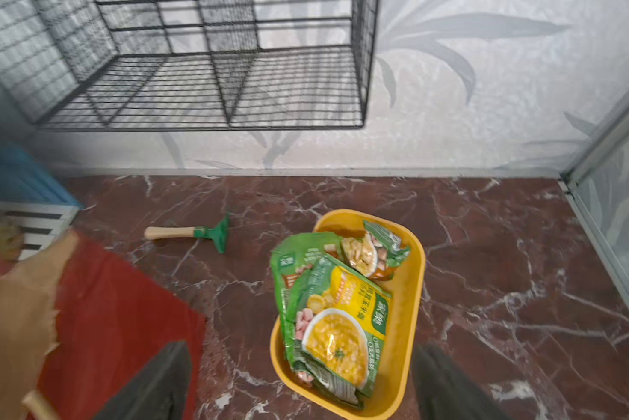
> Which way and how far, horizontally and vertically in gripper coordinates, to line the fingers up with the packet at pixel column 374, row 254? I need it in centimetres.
right: 10.6, down: 17.2
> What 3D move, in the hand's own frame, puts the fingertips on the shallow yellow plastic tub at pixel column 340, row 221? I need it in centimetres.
right: 6.5, down: 16.6, forward: 33.6
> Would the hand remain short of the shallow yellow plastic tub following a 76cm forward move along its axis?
no
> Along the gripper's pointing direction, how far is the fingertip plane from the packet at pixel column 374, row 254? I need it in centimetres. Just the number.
26.6
